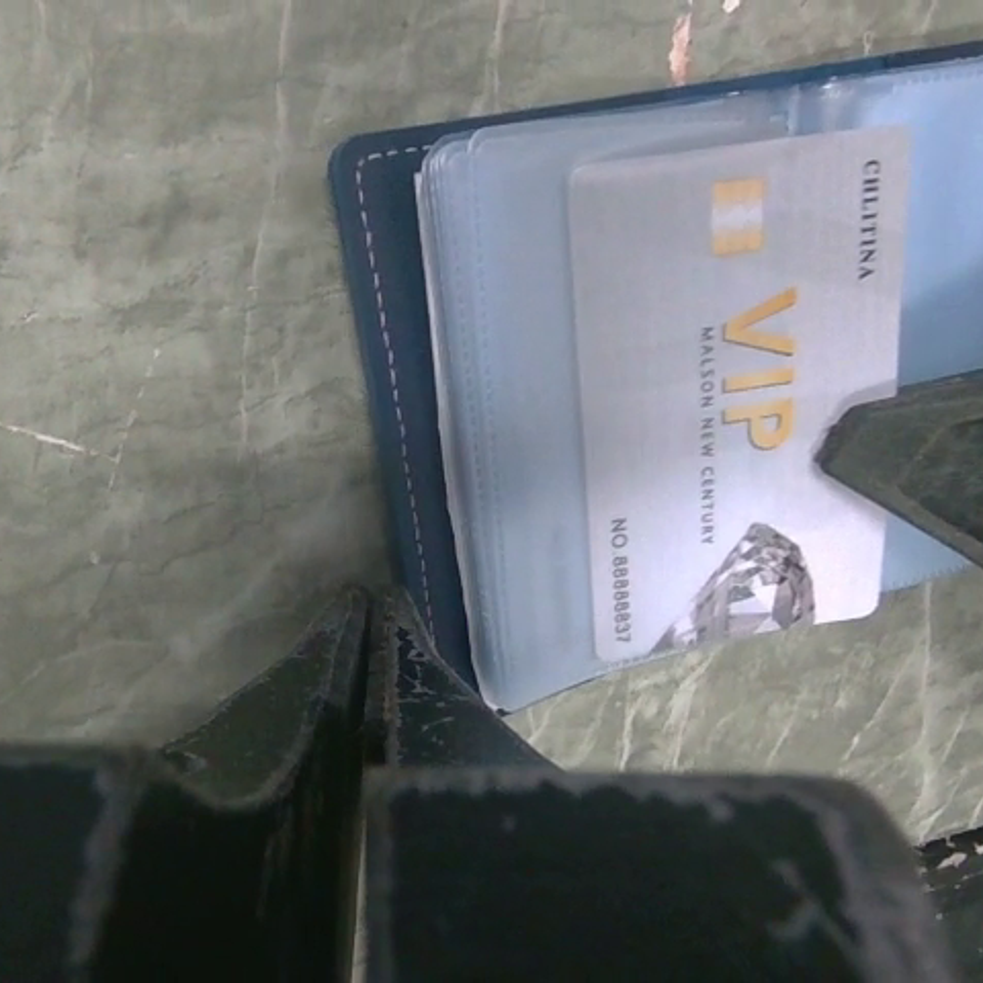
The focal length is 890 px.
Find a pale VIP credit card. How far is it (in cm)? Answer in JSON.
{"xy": [734, 240], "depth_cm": 14.1}
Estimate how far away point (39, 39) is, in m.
0.112
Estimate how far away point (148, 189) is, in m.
0.122
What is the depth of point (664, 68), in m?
0.144
